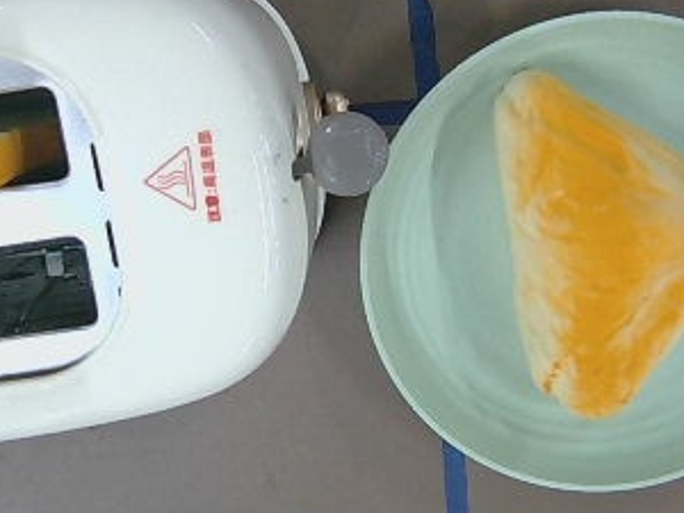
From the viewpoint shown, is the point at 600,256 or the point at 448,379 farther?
the point at 448,379

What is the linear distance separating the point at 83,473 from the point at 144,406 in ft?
0.624

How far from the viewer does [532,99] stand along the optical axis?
1.332ft

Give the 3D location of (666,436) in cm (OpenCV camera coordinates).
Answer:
(13.8, 7.7, 45.5)

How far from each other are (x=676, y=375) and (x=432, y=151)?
14.2 cm

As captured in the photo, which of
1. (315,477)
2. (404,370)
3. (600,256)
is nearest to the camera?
(600,256)

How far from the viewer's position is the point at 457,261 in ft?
1.459

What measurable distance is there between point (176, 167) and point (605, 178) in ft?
0.603

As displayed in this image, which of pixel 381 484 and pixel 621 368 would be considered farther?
pixel 381 484

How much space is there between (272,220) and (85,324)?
62 millimetres

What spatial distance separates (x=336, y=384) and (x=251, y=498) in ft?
0.214

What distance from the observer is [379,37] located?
0.430 metres

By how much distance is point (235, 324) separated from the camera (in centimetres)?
29.4

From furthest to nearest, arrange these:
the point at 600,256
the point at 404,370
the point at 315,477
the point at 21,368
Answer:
1. the point at 315,477
2. the point at 404,370
3. the point at 600,256
4. the point at 21,368

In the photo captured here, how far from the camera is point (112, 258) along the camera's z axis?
293 millimetres

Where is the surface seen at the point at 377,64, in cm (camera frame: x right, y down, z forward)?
(1.4, -7.9, 43.3)

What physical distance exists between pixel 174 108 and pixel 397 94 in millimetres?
172

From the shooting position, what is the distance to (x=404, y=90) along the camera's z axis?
435mm

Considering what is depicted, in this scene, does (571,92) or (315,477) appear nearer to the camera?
(571,92)

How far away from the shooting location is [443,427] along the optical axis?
0.441 meters

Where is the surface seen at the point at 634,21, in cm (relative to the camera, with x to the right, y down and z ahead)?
(11.3, -9.0, 40.6)

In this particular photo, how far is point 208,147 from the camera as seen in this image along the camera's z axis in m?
0.281

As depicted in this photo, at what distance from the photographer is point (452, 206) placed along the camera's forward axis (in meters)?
0.439
